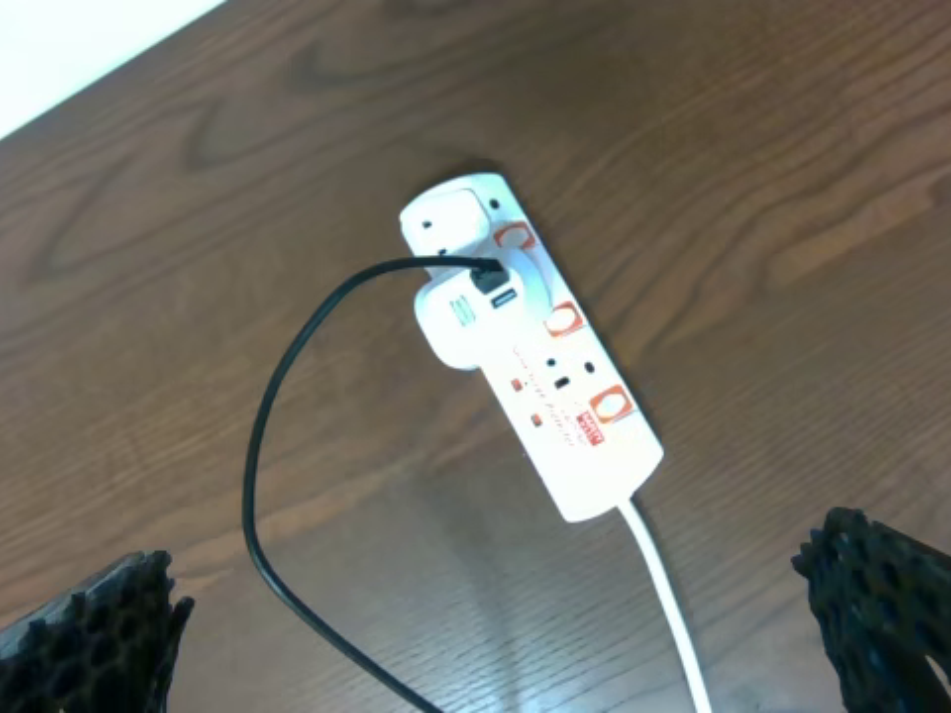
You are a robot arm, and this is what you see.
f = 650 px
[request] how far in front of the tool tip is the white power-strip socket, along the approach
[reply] 25.9 centimetres
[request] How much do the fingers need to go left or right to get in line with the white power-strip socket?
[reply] Right by 3.5 centimetres
